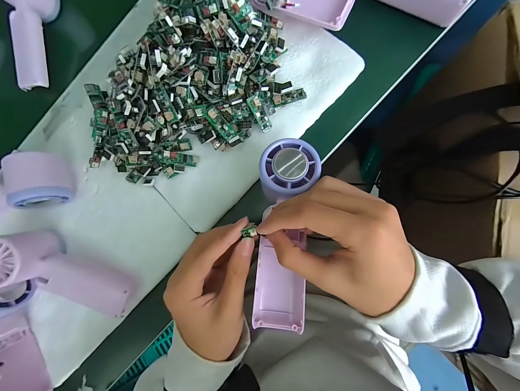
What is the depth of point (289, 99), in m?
0.241
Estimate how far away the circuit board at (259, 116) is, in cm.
24.0
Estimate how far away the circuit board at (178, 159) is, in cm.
25.4
